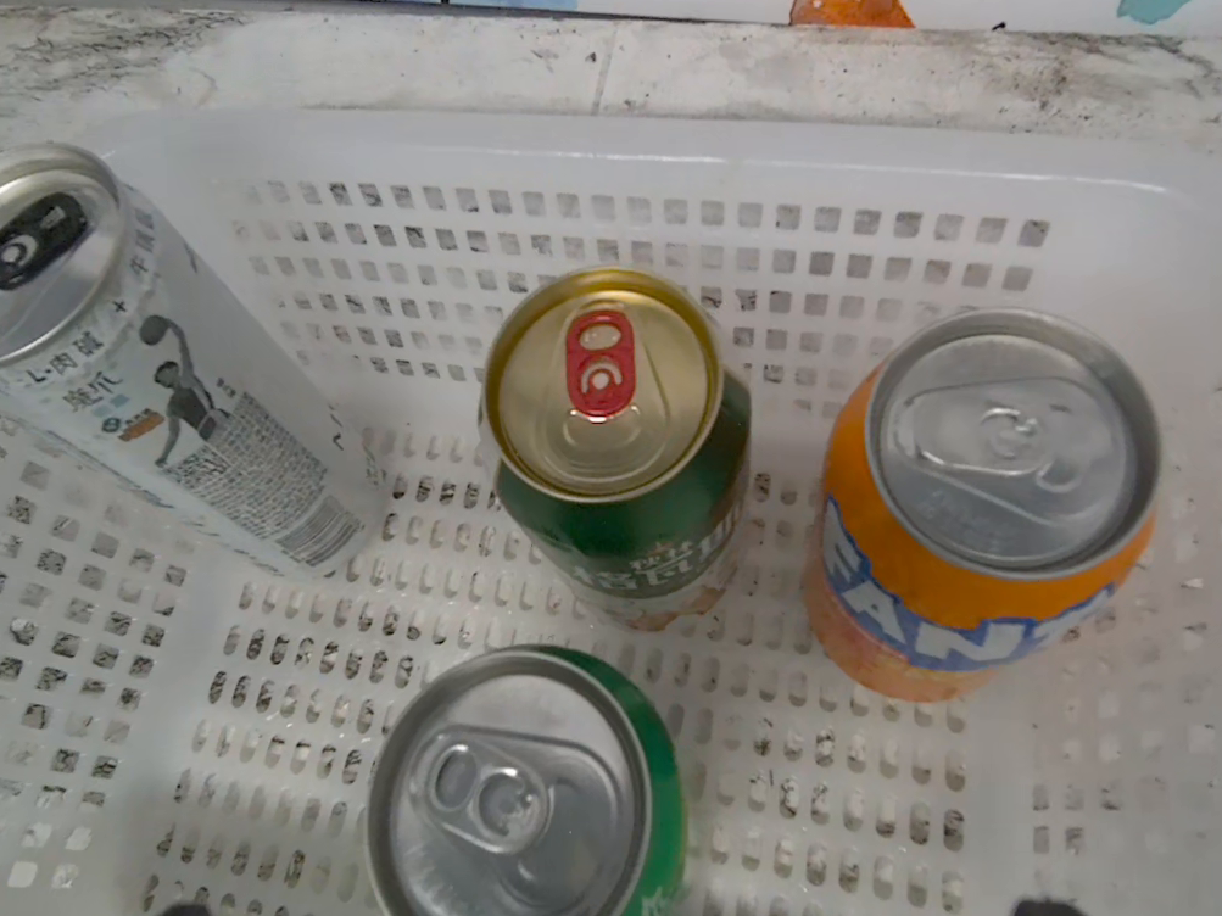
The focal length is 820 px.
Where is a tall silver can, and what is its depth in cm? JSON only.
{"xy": [57, 299], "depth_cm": 16.5}
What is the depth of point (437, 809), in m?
0.151
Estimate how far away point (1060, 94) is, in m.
0.333
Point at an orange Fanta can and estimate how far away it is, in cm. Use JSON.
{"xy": [992, 456], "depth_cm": 15.7}
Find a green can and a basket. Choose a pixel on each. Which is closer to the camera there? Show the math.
Green can: pixel (529, 806), depth ≈ 14.8 cm
Basket: pixel (57, 725), depth ≈ 23.8 cm
Compare the depths: 14.8 < 23.8
Closer to the camera: green can
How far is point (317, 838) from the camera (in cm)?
26.0
